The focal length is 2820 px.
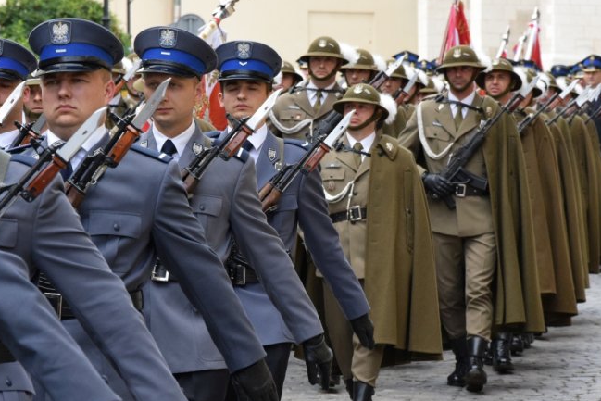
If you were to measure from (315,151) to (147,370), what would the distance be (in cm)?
533

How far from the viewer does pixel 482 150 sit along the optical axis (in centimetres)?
1721

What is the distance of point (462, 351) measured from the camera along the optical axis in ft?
55.7

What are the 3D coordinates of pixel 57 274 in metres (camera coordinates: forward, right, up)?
(6.87, -0.59, -0.18)

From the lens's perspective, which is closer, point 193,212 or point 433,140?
point 193,212

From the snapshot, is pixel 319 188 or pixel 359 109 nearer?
pixel 319 188

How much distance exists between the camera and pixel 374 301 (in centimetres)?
1533

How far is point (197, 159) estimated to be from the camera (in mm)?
9884

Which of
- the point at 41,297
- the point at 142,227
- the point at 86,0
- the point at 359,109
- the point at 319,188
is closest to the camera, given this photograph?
the point at 41,297

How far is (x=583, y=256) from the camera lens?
2129 centimetres

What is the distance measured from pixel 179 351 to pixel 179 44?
52.4 inches

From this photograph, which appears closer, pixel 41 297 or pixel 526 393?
pixel 41 297

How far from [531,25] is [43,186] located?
29785 mm

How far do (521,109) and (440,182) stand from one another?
2.48m

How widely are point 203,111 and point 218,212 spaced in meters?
10.0

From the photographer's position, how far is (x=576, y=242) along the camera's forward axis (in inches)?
799

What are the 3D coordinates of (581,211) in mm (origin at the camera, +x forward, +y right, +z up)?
(21803, 2167, -86)

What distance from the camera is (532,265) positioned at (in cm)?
1750

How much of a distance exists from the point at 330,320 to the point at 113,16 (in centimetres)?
3954

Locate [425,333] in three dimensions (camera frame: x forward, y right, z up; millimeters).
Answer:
(15528, 688, -734)

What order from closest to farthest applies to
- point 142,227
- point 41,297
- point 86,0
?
1. point 41,297
2. point 142,227
3. point 86,0

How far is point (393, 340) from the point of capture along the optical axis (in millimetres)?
15154

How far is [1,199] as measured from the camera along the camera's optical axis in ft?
22.3
